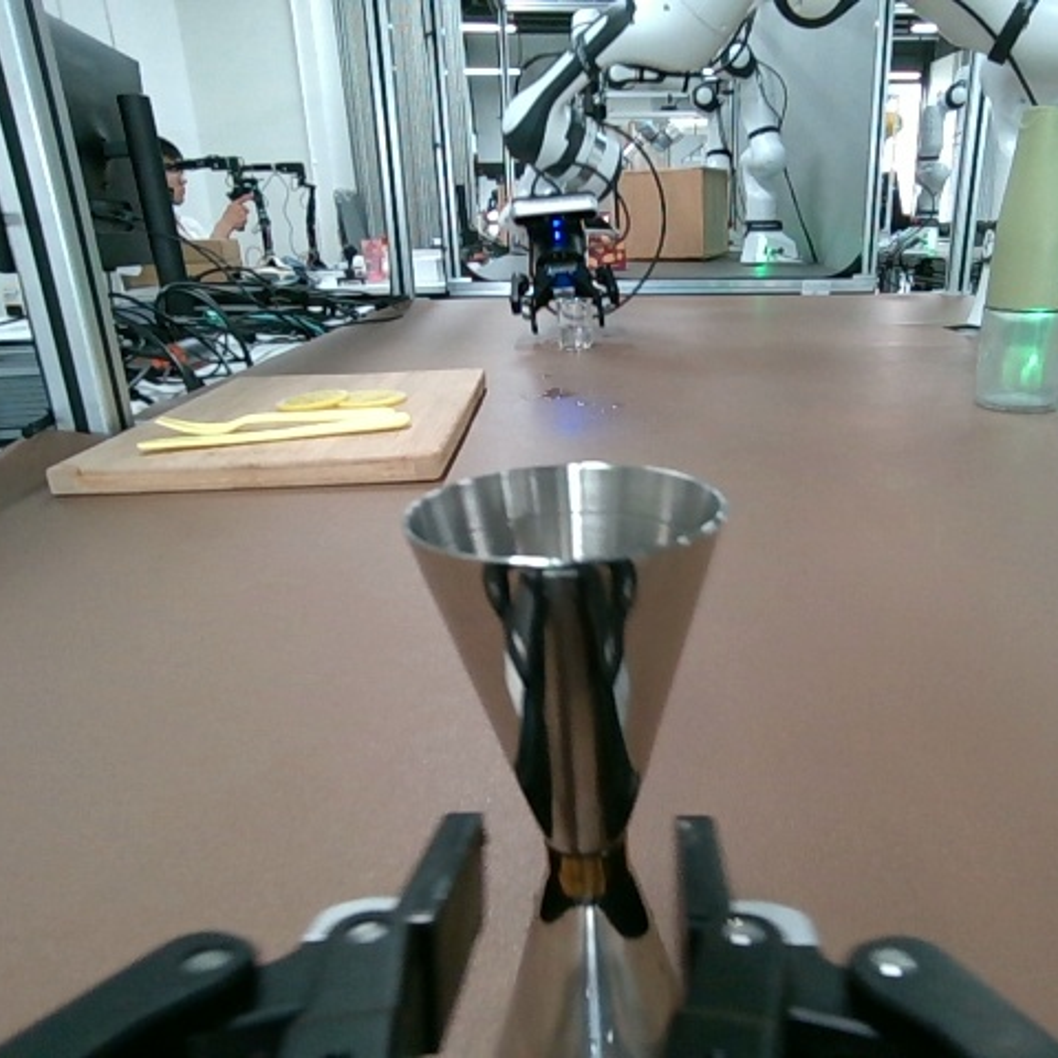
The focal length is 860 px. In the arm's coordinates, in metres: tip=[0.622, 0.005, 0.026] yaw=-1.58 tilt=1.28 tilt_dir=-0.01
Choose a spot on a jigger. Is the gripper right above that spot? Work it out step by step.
Jigger: at (563, 571)
Going straight down, the gripper lands at: (588, 1008)
Offset right in the image ≈ 0.004 m
Offset up in the image ≈ -0.032 m, after correcting for the viewing angle (in raw pixels, the point is above the landing spot)
Image right, in the arm's axes = (cos(yaw), sin(yaw)) = (cos(-1.58), sin(-1.58)) = (-0.009, -1.000)
Image up, in the arm's axes = (-sin(yaw), cos(yaw)) = (1.000, -0.009)
Move = offset right × image right + offset up × image up = 0.004 × (-0.009, -1.000) + (-0.032) × (1.000, -0.009) = (-0.032, -0.004) m
Goal = tip + move = (0.622, 0.005) + (-0.032, -0.004) = (0.590, 0.001) m
Distance to move = √((-0.032)² + (-0.004)²) = 0.032 m
Lined up (within 0.02 m)? 0.032 ≥ 0.02, so no
